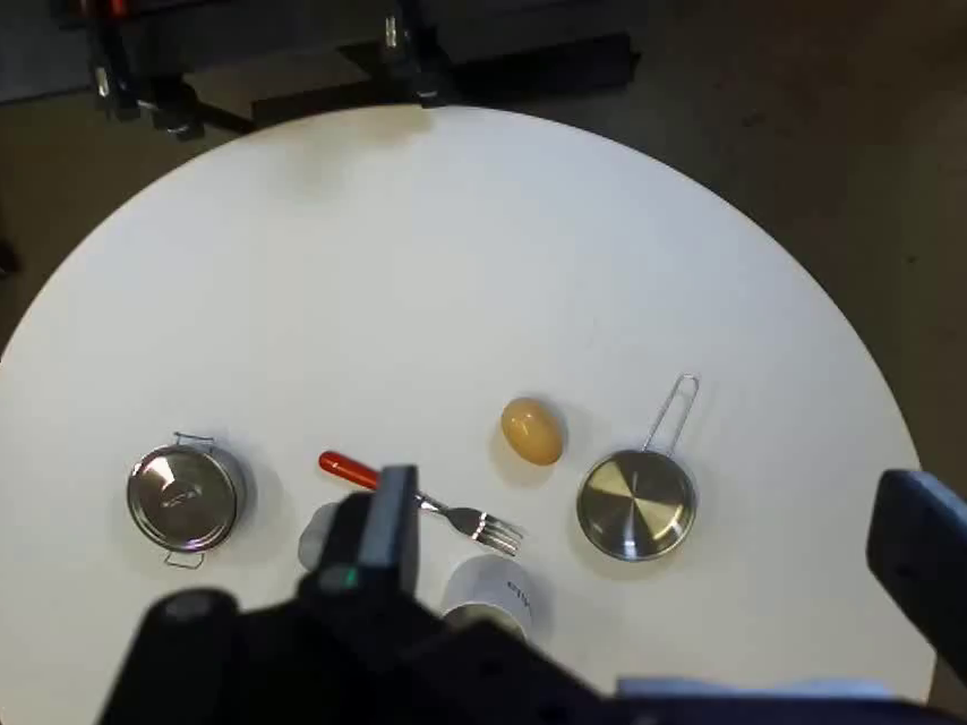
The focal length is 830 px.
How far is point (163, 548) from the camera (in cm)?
79.0
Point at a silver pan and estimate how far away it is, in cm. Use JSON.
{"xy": [635, 504], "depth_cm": 69.8}
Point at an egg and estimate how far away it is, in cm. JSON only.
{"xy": [531, 431], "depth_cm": 67.5}
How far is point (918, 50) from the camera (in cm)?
134.0
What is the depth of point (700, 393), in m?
0.700
